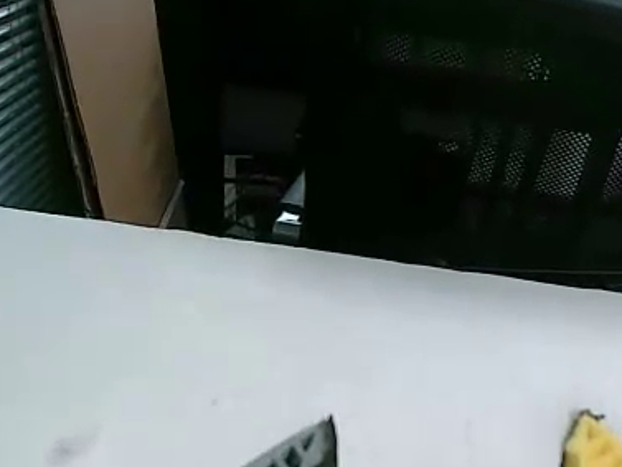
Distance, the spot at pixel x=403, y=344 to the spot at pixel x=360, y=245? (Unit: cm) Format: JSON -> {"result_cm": 27.5}
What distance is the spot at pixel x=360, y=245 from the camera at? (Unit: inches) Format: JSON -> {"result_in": 27.5}
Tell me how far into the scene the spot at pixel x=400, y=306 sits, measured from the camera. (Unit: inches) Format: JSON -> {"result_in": 18.1}
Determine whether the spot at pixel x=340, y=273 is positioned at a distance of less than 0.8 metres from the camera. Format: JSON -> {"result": true}
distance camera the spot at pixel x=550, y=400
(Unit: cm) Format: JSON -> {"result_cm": 39.4}
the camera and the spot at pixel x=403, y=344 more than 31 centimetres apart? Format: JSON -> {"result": true}
